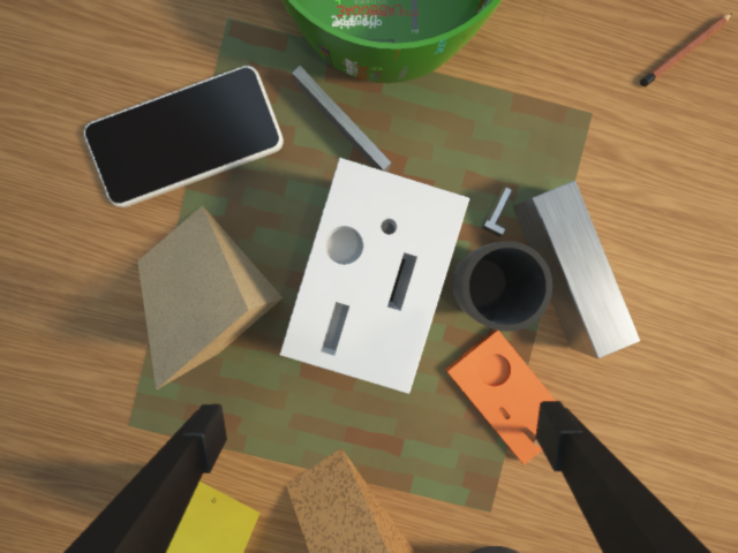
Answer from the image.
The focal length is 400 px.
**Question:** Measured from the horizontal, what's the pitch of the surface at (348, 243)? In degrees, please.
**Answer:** ~0 deg

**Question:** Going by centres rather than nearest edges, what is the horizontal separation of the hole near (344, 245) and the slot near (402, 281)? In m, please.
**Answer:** ~0.04m

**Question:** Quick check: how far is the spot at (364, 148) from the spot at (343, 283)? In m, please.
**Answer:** ~0.12m

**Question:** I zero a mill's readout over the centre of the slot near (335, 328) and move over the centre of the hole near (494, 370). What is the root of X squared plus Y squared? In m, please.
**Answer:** ~0.13m

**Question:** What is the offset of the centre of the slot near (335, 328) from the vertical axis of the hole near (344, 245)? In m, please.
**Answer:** ~0.05m

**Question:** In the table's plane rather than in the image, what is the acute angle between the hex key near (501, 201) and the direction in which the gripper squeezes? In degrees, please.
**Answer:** ~63 deg

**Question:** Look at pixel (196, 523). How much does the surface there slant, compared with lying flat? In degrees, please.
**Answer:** ~90 deg

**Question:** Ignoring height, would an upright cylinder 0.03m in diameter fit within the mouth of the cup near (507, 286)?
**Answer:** yep

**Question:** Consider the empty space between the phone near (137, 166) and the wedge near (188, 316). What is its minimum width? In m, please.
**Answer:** ~0.02m

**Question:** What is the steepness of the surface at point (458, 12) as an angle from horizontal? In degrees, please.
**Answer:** ~0 deg

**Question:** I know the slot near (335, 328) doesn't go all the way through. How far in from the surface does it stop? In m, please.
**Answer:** ~0.02m

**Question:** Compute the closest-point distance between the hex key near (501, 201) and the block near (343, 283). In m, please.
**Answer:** ~0.03m

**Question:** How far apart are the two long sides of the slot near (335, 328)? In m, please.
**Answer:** ~0.01m

